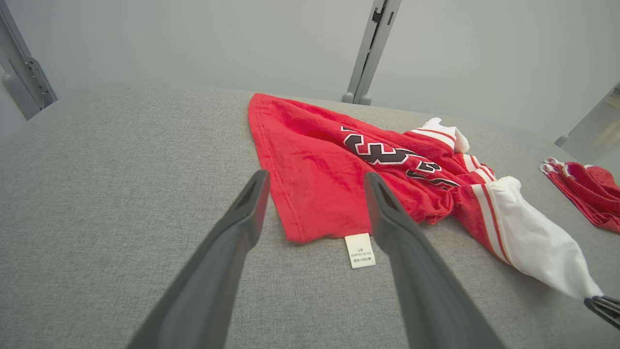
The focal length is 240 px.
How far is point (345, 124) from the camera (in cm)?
37.3
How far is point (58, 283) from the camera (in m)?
0.171
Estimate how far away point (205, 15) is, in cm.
63.1
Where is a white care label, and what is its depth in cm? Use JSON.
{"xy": [361, 249], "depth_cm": 23.1}
